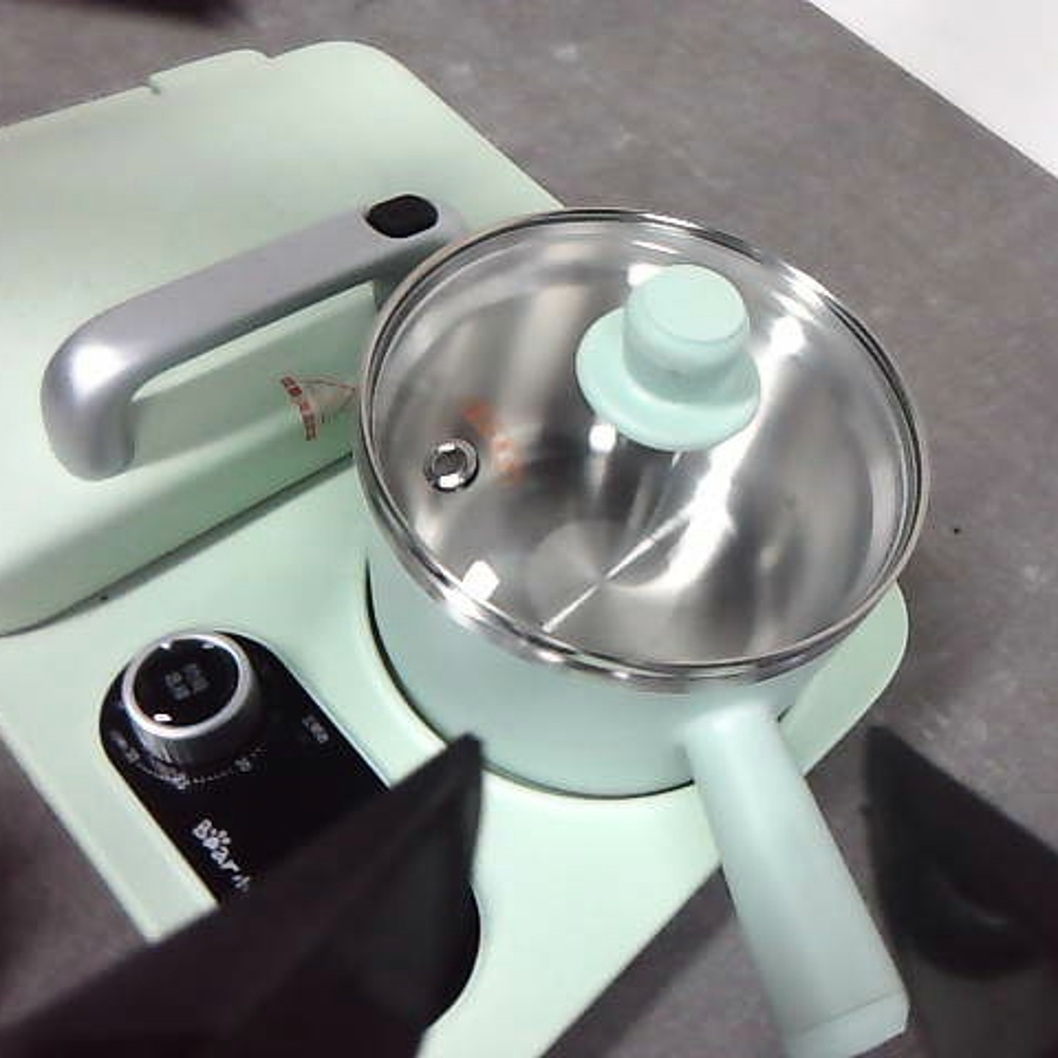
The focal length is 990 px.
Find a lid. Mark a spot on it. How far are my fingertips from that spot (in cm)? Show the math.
Where the fingertips would meet: pixel (680, 764), depth: about 12.3 cm
Lid: pixel (635, 430), depth: about 24.9 cm
Forward = object depth - fingertip depth = 24.9 - 12.3 = 12.6 cm
Right of the fingertips: about -1.0 cm
Down from the fingertips: about -5.4 cm
Straight-line distance = sqrt(forward^2 + right^2 + down^2) = sqrt(12.6^2 + (-1.0)^2 + (-5.4)^2) = 13.7 cm
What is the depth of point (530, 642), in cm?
23.3
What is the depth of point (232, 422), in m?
0.30
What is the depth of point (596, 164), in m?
0.56
